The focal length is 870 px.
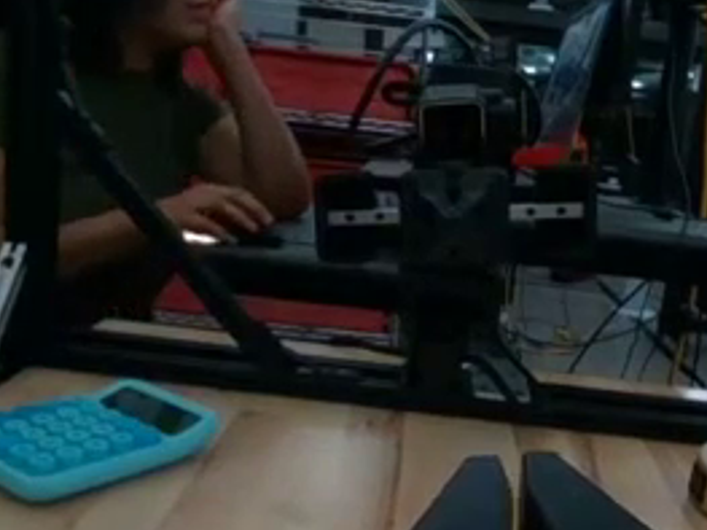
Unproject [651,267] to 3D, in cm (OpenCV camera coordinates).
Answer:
(36.3, 0.4, 104.7)

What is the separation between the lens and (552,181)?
600 millimetres

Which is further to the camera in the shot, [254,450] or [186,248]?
[186,248]

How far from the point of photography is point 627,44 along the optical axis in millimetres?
1040

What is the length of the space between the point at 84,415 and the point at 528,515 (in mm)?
564

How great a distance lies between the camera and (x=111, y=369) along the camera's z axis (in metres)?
0.773

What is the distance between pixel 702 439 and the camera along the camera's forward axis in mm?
735

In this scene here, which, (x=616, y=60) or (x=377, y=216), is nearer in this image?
(x=377, y=216)

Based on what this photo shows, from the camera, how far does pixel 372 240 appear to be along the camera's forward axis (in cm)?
61.1

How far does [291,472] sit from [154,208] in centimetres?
27.6

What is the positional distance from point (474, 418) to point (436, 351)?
0.066m

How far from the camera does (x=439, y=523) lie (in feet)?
0.270

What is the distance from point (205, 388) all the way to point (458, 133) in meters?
0.318

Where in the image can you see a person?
[119,71]

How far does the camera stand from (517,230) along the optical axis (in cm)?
61.0

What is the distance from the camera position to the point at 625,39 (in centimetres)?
104.0

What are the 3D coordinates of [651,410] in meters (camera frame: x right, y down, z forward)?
(0.273, 0.132, 0.774)

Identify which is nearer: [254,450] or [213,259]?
[254,450]
